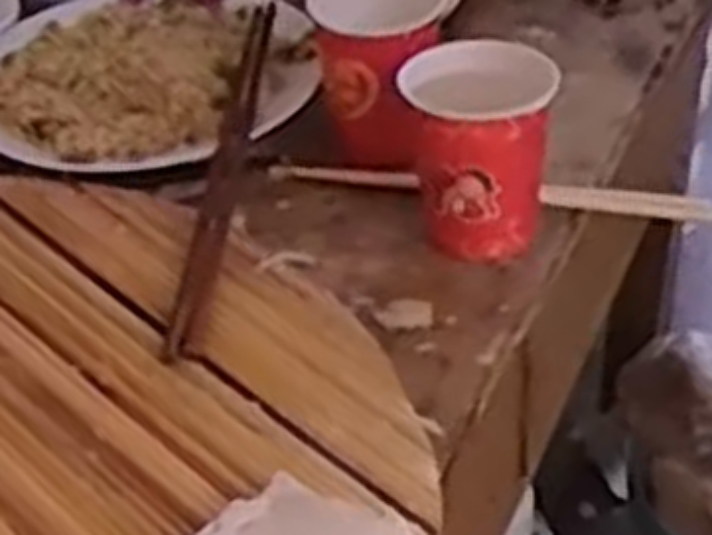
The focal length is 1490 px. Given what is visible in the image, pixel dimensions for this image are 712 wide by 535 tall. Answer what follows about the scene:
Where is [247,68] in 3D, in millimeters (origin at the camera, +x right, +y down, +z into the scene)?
(-59, -108, 804)

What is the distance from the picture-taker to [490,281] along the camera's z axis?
69.3 cm

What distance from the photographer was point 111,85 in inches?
31.78

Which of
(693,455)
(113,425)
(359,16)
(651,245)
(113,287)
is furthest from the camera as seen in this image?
(651,245)

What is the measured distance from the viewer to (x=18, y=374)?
0.646 m

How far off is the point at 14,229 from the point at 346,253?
6.41 inches

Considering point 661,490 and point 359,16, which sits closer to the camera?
point 359,16

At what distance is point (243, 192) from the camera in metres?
0.771

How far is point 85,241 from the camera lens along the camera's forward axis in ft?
2.364

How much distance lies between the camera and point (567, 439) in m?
1.281

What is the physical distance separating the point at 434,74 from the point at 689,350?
18.09 inches

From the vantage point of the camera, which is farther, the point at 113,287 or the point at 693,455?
the point at 693,455

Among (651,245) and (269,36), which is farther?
(651,245)

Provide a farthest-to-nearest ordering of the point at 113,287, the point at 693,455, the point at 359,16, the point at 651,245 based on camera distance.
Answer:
the point at 651,245 > the point at 693,455 > the point at 359,16 > the point at 113,287

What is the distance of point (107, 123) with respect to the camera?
776 millimetres

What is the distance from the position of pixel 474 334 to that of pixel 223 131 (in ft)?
0.618

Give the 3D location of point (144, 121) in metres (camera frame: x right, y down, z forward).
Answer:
(-0.111, -0.077, 0.782)

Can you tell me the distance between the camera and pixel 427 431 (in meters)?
0.610

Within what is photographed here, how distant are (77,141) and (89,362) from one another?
159mm

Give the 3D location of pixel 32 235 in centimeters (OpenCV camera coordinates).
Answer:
(-15.8, -1.5, 72.6)

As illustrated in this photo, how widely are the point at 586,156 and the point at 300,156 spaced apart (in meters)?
0.150

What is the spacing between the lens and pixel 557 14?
930mm

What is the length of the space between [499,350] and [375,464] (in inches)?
3.99
